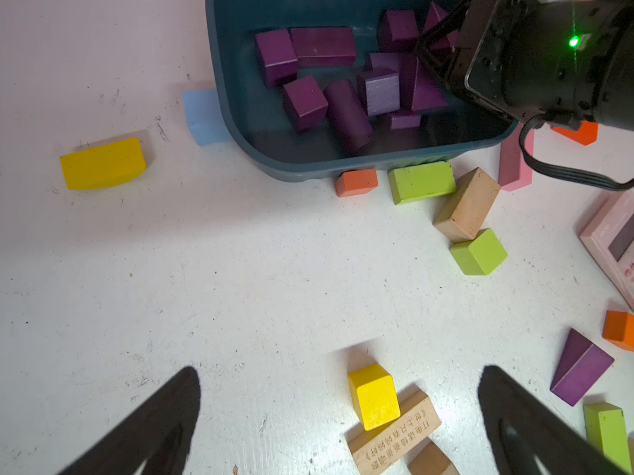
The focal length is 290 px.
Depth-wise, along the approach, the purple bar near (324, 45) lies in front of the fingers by 24.3 centimeters.
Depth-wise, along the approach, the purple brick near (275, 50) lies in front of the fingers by 21.0 centimeters.
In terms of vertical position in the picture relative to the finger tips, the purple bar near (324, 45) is further up.
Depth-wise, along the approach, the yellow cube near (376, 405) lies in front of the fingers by 7.0 centimeters.
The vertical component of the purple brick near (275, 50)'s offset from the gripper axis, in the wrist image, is 9.8 centimeters up.
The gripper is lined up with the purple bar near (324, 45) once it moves 1.3 centimeters left and 10.3 centimeters up.
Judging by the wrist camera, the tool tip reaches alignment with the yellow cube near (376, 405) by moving down.
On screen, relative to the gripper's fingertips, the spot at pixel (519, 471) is lower.
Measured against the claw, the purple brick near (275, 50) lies left.
